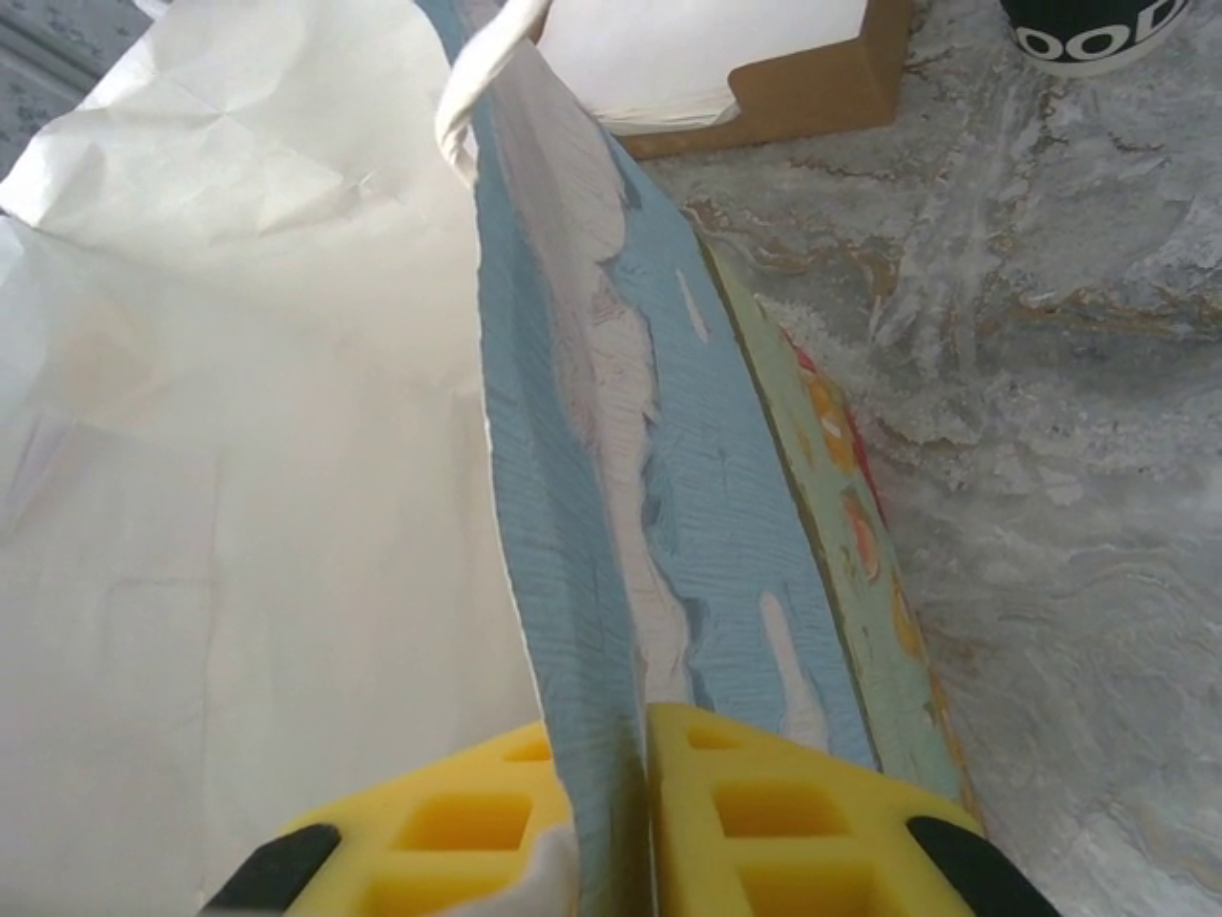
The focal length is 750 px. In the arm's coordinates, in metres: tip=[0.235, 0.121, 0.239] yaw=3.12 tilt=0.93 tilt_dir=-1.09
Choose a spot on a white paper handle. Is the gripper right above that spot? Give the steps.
White paper handle: pixel (489, 48)
Spot straight below the gripper: (811, 730)
Gap right in the picture ≈ 0.008 m (measured parallel to the ground, though from here the point appears left of the landing spot)
Gap up in the picture ≈ 0.074 m
Picture right, in the arm's axes = (cos(yaw), sin(yaw)) = (cos(3.12), sin(3.12)) = (-1.000, 0.022)
Picture up, in the arm's axes = (-sin(yaw), cos(yaw)) = (-0.022, -1.000)
Move = gap right × picture right + gap up × picture up = 0.008 × (-1.000, 0.022) + 0.074 × (-0.022, -1.000) = (-0.010, -0.074) m
Target = tip + move = (0.235, 0.121) + (-0.010, -0.074) = (0.225, 0.047) m
Distance to move = √((-0.010)² + (-0.074)²) = 0.075 m
Lined up (within 0.02 m)? 0.075 ≥ 0.02, so no
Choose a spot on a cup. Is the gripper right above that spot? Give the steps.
Cup: pixel (1066, 37)
Spot straight below the gripper: (811, 730)
Gap right in the picture ≈ 0.086 m
Gap up in the picture ≈ 0.244 m
Picture right, in the arm's axes = (cos(yaw), sin(yaw)) = (cos(3.12), sin(3.12)) = (-1.000, 0.022)
Picture up, in the arm's axes = (-sin(yaw), cos(yaw)) = (-0.022, -1.000)
Move = gap right × picture right + gap up × picture up = 0.086 × (-1.000, 0.022) + 0.244 × (-0.022, -1.000) = (-0.091, -0.242) m
Target = tip + move = (0.235, 0.121) + (-0.091, -0.242) = (0.144, -0.121) m
Distance to move = √((-0.091)² + (-0.242)²) = 0.259 m
Lined up (within 0.02 m)? 0.259 ≥ 0.02, so no
